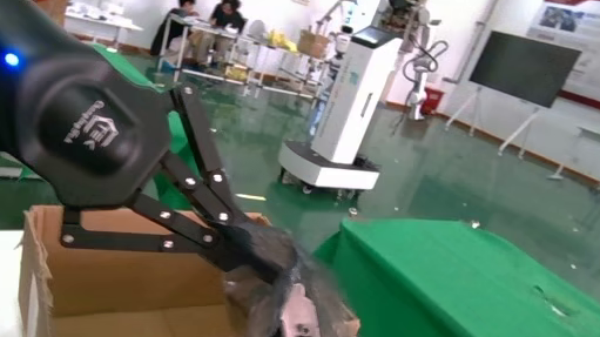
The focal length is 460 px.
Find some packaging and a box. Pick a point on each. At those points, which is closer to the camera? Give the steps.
Packaging: pixel (312, 45), depth ≈ 555.5 cm
Box: pixel (130, 332), depth ≈ 61.0 cm
Compare the depths: 61.0 < 555.5
Closer: box
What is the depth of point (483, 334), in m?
0.911
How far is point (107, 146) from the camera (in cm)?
23.8
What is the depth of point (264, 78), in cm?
578.0
